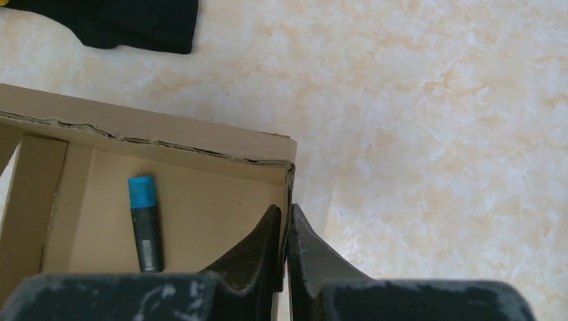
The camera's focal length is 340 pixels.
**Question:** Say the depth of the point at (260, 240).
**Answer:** 10.0 cm

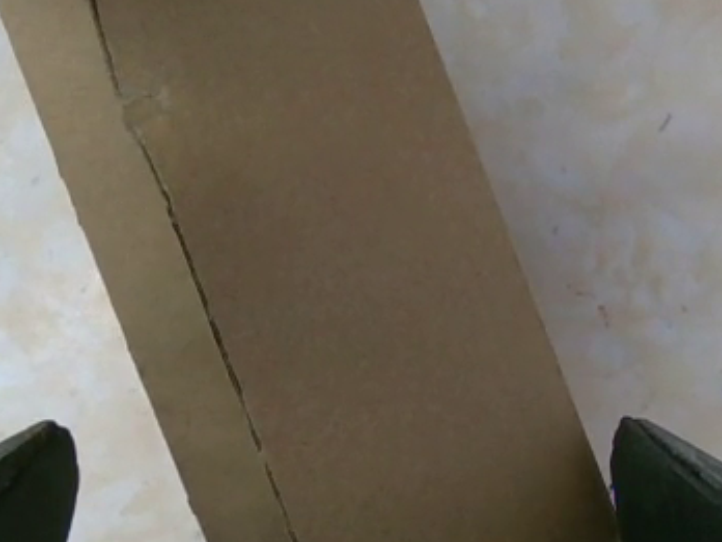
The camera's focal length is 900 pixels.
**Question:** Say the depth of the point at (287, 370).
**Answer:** 11.4 cm

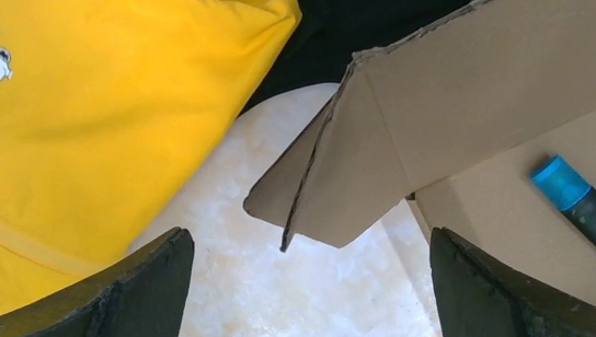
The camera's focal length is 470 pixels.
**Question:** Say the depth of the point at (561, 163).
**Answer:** 32.5 cm

